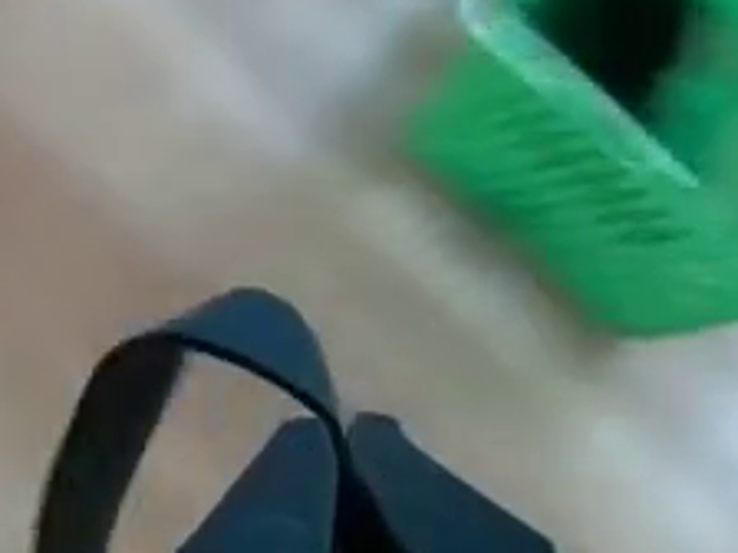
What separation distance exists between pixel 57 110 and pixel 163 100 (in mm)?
28

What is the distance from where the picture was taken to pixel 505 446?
27.2cm

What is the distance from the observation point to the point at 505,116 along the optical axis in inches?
10.50

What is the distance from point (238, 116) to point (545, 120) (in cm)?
7.5

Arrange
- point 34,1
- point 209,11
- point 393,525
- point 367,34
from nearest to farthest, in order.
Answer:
point 393,525, point 34,1, point 209,11, point 367,34

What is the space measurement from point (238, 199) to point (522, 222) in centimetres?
8.0

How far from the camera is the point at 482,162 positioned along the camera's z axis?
11.21 inches

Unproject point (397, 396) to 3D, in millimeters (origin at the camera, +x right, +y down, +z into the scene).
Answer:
(6, 29, 260)

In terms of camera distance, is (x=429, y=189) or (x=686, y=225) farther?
(x=429, y=189)

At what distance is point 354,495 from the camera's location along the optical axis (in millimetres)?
87

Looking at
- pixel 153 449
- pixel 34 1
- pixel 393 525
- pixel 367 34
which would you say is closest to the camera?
pixel 393 525

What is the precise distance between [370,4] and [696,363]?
14.1 cm

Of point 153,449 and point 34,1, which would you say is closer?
point 153,449

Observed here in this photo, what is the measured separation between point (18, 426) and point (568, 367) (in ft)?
0.498

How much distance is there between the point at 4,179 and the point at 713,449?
0.207 meters

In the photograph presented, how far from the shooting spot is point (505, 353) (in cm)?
28.5

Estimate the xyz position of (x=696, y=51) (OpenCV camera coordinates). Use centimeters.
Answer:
(10.6, -7.4, 36.5)

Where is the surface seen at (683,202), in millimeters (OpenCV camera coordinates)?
(71, -17, 256)

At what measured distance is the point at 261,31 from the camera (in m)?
0.286

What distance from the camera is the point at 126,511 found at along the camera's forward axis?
21.2 centimetres

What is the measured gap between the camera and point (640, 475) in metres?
0.293

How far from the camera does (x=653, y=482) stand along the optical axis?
0.295 m

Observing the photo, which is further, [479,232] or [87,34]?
[479,232]
